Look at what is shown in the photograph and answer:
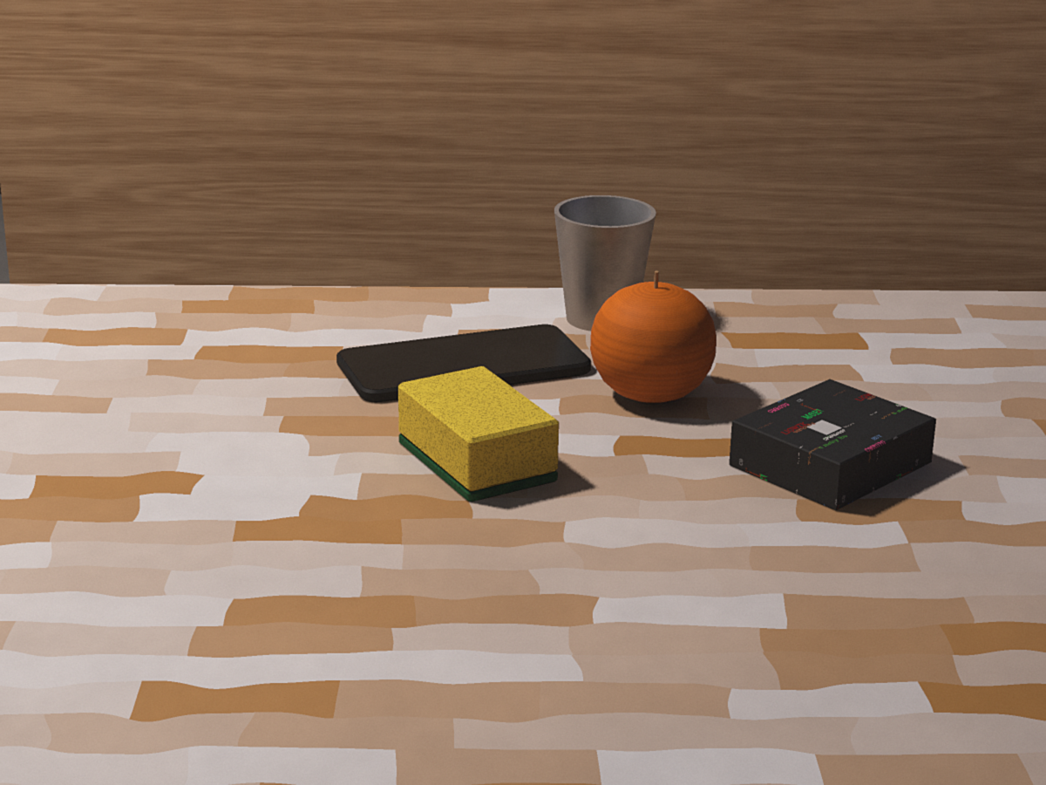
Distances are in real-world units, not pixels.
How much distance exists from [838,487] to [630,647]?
0.19 m

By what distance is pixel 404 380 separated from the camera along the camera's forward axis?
3.839 ft

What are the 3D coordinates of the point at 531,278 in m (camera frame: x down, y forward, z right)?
(-0.098, 1.664, 0.007)

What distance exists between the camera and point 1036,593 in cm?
96.2

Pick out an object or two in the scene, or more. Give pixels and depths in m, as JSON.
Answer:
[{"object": "phone", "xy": [464, 351], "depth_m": 1.213}, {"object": "sponge", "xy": [478, 433], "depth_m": 1.034}]

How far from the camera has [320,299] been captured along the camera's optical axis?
1314 mm

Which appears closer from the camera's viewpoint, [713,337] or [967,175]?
[713,337]

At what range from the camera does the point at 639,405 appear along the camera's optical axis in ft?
3.82

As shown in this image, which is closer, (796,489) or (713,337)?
(796,489)

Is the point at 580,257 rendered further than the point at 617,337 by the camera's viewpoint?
Yes

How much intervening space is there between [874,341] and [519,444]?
12.77 inches

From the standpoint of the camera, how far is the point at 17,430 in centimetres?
111.6

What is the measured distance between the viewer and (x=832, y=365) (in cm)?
122.5

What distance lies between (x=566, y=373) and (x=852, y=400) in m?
0.19

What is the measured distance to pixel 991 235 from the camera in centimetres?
165.8

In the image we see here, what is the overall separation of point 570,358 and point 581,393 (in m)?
0.04

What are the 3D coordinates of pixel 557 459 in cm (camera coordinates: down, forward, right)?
(3.7, 106.1, 1.9)

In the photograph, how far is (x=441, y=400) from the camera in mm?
1072
